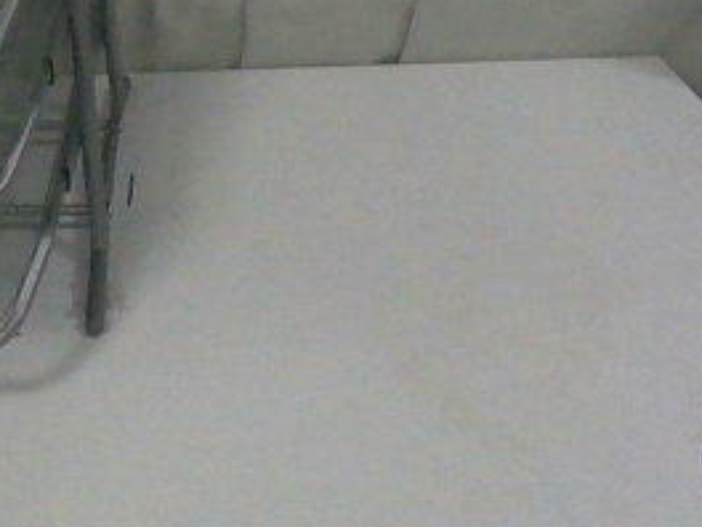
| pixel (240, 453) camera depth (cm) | 46.6 |
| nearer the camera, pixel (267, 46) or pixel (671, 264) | pixel (671, 264) |
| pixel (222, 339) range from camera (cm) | 52.6 |
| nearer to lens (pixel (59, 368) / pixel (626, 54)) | pixel (59, 368) |
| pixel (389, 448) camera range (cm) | 47.8 |
